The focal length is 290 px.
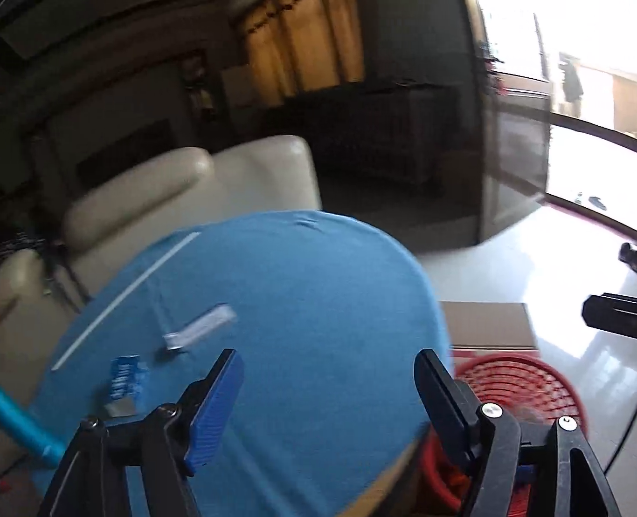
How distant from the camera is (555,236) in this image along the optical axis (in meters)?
1.317

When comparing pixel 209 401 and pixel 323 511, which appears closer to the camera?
pixel 209 401

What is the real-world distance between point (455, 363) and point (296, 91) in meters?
3.731

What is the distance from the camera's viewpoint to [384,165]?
2047mm

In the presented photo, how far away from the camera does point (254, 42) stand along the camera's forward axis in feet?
10.883

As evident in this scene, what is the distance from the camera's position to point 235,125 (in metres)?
4.012

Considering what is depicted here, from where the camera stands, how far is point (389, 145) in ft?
6.236

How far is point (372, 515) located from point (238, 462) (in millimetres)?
150

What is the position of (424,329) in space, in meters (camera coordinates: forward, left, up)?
(0.342, -0.137, -0.090)

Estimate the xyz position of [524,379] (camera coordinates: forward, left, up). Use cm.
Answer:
(30.2, -29.6, -16.8)

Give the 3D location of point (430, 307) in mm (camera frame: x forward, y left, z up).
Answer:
(371, -155, -67)

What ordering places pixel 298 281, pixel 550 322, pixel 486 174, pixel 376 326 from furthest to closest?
pixel 486 174 → pixel 550 322 → pixel 298 281 → pixel 376 326

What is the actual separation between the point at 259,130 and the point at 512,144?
12.260 ft

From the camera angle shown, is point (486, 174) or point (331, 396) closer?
point (331, 396)

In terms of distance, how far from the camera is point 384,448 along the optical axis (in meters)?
0.227

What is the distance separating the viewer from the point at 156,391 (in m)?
0.335

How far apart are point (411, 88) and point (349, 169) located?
99.1cm

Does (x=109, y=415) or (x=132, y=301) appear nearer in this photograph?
(x=109, y=415)

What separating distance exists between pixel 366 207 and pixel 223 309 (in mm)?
1786

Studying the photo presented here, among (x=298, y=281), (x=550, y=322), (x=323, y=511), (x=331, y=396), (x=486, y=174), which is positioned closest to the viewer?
(x=323, y=511)

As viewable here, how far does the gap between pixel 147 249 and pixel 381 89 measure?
68.02 inches

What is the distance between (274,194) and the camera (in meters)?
0.930

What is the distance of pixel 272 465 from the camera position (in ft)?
0.757
